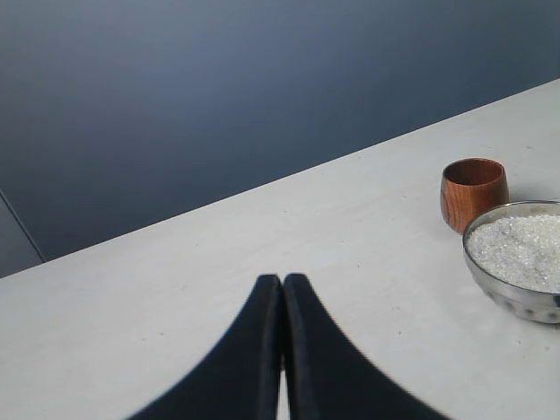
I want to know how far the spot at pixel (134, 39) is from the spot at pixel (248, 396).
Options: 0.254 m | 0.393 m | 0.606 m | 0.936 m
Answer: 0.936 m
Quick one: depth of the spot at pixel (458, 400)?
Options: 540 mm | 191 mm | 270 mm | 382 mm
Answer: 382 mm
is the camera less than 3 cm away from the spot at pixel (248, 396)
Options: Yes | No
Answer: No
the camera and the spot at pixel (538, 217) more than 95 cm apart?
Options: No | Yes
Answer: No
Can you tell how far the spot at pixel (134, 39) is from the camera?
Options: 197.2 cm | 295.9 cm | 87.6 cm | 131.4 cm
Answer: 87.6 cm
